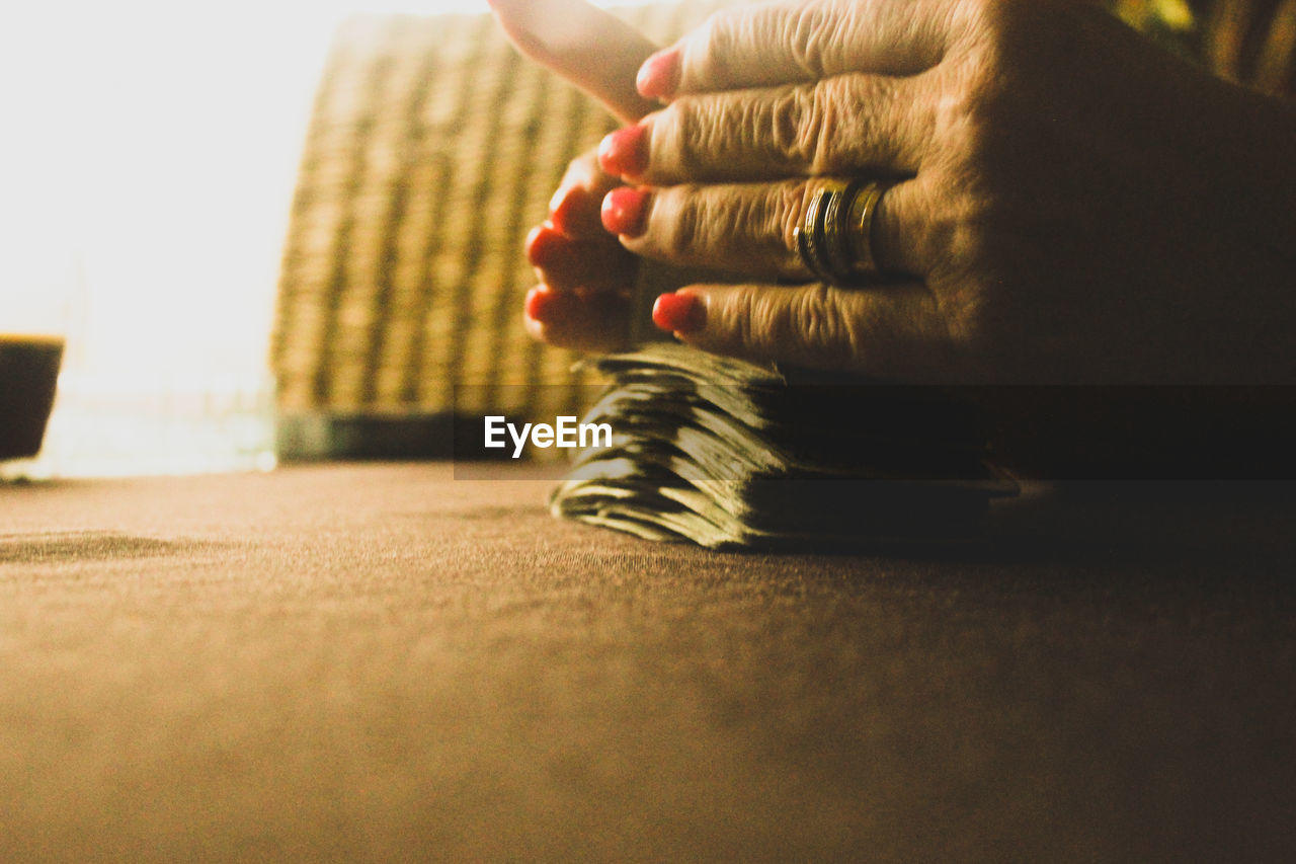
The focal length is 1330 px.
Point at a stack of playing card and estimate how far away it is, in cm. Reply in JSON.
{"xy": [777, 457], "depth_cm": 25.1}
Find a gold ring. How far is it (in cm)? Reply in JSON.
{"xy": [840, 231], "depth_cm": 25.4}
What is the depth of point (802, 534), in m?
0.253
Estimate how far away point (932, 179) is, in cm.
24.3
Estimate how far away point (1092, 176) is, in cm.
24.0
